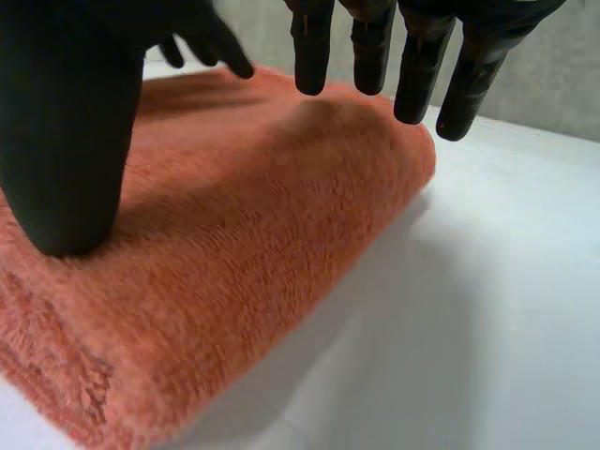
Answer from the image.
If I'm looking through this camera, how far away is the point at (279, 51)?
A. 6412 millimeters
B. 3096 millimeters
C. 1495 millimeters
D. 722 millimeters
D.
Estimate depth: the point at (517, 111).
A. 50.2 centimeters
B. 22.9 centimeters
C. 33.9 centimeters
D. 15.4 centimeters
A.
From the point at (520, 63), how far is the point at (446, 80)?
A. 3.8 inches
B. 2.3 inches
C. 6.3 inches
A.
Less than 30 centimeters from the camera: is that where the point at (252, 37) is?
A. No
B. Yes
A.
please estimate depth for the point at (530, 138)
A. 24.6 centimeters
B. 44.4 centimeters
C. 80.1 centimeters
B.
